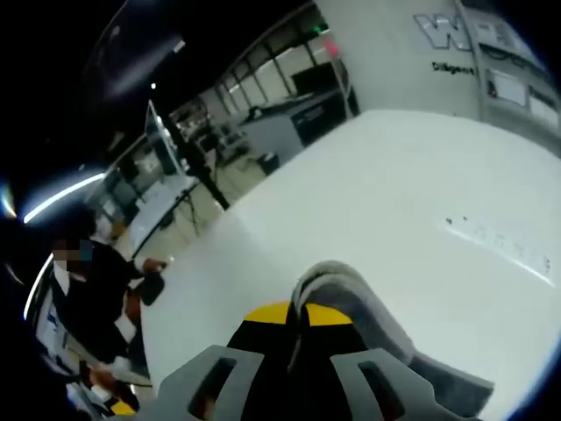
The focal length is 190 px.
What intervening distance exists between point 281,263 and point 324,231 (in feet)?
0.28

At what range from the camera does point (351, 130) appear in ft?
1.92

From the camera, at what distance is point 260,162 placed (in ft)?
7.20

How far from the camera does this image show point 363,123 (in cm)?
60.8

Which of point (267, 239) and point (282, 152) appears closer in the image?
point (267, 239)

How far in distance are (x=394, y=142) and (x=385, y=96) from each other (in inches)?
86.65

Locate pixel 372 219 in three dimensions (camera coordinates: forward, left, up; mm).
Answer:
(272, -125, 0)

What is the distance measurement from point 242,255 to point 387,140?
0.47m

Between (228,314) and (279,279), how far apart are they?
9.8 cm

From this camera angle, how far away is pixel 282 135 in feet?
6.58

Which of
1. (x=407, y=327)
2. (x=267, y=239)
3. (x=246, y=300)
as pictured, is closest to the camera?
(x=407, y=327)

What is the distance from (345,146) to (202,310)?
538mm

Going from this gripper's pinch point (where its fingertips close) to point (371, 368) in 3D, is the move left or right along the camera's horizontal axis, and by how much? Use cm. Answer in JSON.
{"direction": "right", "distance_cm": 2.0}

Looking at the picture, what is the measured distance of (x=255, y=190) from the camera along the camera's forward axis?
50.5 centimetres

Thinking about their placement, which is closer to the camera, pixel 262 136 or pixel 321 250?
pixel 321 250

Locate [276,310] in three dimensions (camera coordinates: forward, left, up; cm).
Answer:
(9.6, 0.9, -5.1)

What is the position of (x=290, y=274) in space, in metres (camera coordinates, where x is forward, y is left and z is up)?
(0.259, 0.003, -0.080)

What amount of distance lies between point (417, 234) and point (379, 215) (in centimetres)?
7.1

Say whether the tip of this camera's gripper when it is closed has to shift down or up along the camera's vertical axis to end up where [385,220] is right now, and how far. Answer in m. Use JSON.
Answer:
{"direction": "up", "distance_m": 0.054}

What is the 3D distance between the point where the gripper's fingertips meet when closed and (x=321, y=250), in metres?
0.15

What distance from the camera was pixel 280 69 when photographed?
121.63 inches

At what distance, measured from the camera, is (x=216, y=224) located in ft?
1.48

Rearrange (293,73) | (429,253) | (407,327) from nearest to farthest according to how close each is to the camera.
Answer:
(407,327) → (429,253) → (293,73)

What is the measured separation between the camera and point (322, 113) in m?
2.00

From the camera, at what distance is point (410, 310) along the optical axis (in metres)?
0.15

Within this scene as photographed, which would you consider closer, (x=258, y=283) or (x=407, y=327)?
(x=407, y=327)

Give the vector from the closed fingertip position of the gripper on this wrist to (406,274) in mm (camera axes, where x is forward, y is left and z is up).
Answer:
(61, -127, -11)
